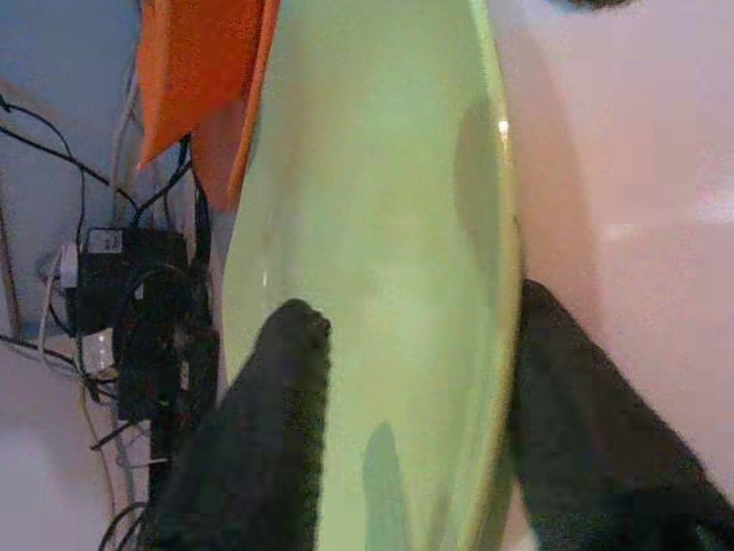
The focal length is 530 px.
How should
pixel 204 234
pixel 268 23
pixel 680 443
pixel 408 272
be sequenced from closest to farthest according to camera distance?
pixel 680 443
pixel 408 272
pixel 268 23
pixel 204 234

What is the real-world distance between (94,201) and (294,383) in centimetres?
61.4

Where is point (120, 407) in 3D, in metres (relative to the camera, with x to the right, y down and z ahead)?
(-0.204, 0.109, 0.429)

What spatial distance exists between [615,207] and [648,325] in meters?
0.021

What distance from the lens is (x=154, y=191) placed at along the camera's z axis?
59.7 cm

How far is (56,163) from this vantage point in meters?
0.555

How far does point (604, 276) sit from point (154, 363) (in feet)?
1.404

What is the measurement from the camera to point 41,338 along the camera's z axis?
0.631m

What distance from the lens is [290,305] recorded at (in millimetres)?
101

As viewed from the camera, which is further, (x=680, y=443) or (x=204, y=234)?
(x=204, y=234)

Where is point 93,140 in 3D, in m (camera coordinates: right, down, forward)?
(-0.287, -0.142, 0.549)

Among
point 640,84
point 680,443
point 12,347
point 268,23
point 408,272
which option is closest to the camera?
point 680,443

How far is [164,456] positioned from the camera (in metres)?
0.466

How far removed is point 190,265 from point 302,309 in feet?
1.409

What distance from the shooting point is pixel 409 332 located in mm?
141

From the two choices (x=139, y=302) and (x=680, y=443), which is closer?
(x=680, y=443)

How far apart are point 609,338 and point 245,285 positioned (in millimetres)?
214

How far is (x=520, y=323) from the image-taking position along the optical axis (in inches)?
3.40

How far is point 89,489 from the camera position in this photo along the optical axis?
59.1 cm

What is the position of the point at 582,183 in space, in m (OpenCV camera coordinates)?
(0.040, -0.017, 0.096)

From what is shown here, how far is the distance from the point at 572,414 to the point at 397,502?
0.081 metres

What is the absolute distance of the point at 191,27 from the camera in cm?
26.6
